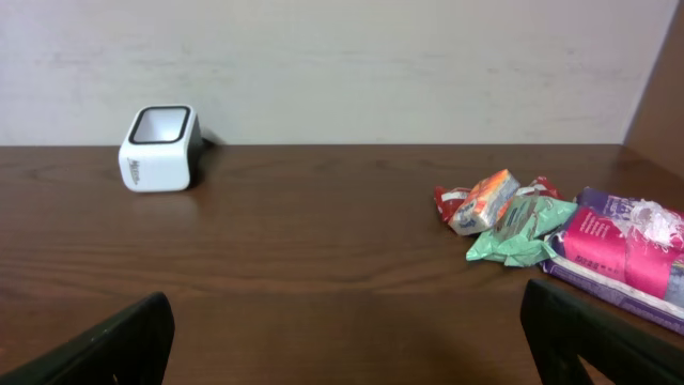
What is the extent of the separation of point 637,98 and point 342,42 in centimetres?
50.7

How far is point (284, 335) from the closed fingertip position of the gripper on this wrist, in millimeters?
208

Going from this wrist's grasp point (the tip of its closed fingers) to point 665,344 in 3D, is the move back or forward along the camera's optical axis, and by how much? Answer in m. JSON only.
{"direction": "back", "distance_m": 0.035}

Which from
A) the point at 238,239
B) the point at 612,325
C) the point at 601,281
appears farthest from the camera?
the point at 238,239

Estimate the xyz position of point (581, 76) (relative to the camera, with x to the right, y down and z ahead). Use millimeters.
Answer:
(397, -187, 560)

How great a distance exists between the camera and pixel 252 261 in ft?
1.17

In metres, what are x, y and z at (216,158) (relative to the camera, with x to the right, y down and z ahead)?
(-0.199, -0.053, 0.564)

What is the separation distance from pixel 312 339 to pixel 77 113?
22.53 inches

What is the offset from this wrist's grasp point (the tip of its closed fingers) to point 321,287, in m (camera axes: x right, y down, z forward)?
(-0.016, 0.055, 0.230)

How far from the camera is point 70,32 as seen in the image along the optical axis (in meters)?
0.52

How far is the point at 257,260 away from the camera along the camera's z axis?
0.36m

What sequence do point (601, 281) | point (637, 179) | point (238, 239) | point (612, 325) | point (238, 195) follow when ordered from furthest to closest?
point (637, 179), point (238, 195), point (238, 239), point (601, 281), point (612, 325)

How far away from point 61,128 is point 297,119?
407 millimetres

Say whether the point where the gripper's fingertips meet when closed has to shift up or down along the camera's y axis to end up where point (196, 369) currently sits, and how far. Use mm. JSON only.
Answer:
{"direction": "down", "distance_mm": 98}

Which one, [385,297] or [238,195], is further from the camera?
[238,195]

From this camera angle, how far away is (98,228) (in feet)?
1.32

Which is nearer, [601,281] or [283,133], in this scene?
[601,281]

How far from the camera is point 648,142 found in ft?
1.87

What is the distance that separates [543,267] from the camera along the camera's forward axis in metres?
0.34

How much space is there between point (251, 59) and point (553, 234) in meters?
0.47

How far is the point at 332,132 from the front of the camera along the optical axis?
601 millimetres

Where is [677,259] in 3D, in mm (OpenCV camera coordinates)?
(274, 55, 278)

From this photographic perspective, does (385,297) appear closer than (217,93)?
Yes

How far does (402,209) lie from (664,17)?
19.88 inches

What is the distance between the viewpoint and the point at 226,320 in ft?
0.96

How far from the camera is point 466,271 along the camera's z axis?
344mm

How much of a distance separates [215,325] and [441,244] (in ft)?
0.79
